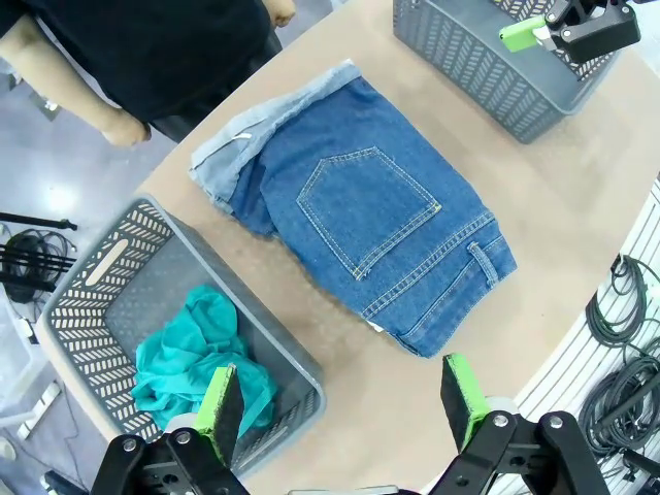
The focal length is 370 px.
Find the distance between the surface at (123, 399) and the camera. Approximately 38.8 centimeters
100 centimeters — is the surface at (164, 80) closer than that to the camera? Yes
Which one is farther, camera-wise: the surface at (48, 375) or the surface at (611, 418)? The surface at (48, 375)
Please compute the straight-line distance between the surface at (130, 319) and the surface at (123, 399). Approximately 12.8 centimeters
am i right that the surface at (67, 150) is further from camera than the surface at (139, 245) Yes
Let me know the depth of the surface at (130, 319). Approximately 47.7 centimeters
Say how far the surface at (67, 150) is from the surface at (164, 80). Approximately 142.7 centimeters
